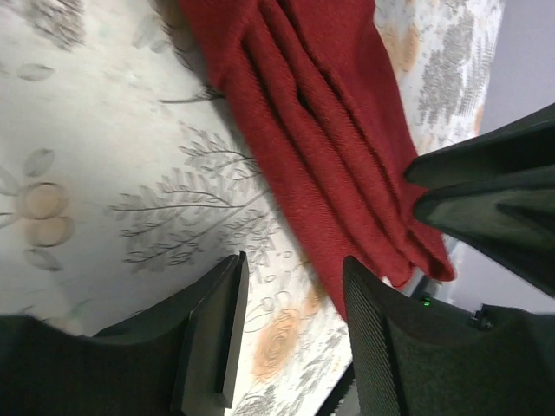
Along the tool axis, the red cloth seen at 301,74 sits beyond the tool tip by 4 cm.
